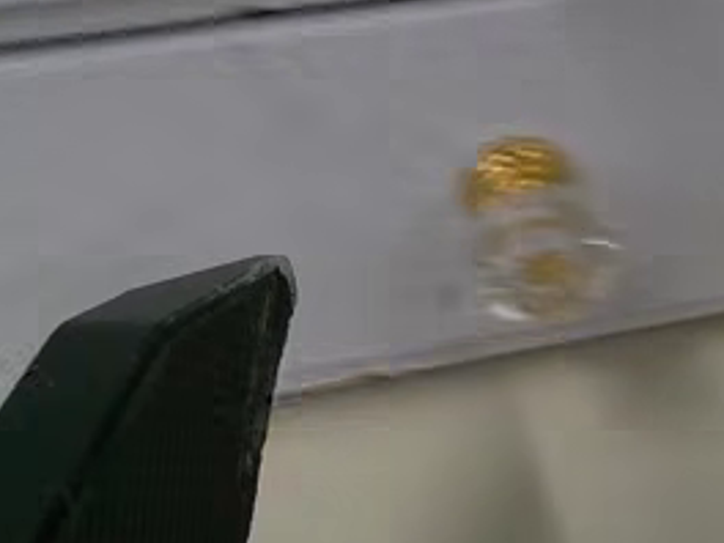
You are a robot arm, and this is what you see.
For the log: distance between the spot at (418, 264) and the spot at (451, 28)?
a: 2.3 inches b: 1.3 inches c: 0.7 inches
-> b
i need the depth for the spot at (190, 31)
a: 18.1 inches b: 9.2 inches c: 4.7 inches
-> c
What depth would a depth sensor at the camera report for the spot at (418, 264)?
a: 5.5 inches b: 9.0 inches c: 14.8 inches d: 24.3 inches
-> a
What is the depth separation between the spot at (165, 374) and the spot at (393, 53), the farther of the two?
a: 1.8 inches b: 2.7 inches
-> a
i need the depth for the spot at (464, 330)
a: 2.3 inches b: 3.7 inches c: 5.8 inches d: 1.5 inches
-> c
From where this photo was taken, how far away is the spot at (451, 28)?
a: 1.1 inches b: 2.3 inches c: 4.7 inches
-> c
distance from camera to the spot at (168, 152)?
a: 3.1 inches b: 8.1 inches c: 1.9 inches d: 5.0 inches
-> d
